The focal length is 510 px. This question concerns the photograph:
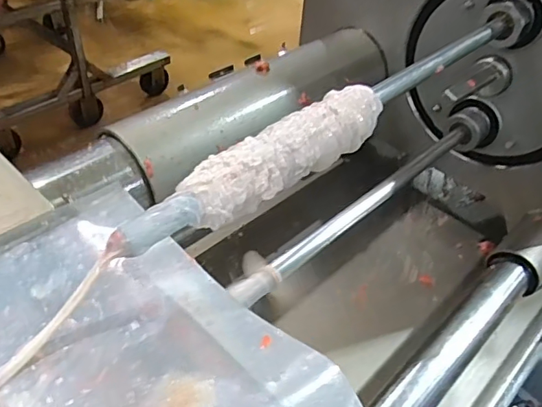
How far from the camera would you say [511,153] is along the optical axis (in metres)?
0.689

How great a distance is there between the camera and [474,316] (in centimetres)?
57.1

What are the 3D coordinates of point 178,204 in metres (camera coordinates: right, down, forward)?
(-0.057, 0.001, 0.314)

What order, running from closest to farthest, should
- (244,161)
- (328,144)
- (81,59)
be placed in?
(244,161) < (328,144) < (81,59)

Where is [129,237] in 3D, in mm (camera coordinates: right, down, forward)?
(-82, 20, 294)

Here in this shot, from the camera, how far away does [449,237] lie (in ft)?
2.625

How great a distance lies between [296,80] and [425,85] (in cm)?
20.9

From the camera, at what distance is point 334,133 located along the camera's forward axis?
0.388m

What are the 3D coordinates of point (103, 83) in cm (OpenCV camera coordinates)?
(-91.2, -65.0, 277.0)

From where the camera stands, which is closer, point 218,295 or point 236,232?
point 218,295

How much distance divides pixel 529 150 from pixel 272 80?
1.142ft

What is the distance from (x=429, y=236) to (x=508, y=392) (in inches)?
10.07

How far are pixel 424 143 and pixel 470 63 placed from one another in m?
0.143

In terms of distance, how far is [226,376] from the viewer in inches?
11.31

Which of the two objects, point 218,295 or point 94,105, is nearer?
point 218,295

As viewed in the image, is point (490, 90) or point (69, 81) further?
point (69, 81)

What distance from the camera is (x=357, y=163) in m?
0.956

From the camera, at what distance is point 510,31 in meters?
0.602

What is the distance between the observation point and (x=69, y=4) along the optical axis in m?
2.245

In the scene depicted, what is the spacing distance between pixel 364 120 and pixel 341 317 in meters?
0.337

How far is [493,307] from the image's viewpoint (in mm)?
581

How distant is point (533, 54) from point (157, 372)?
22.83 inches

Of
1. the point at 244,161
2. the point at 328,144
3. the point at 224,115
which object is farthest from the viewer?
the point at 224,115
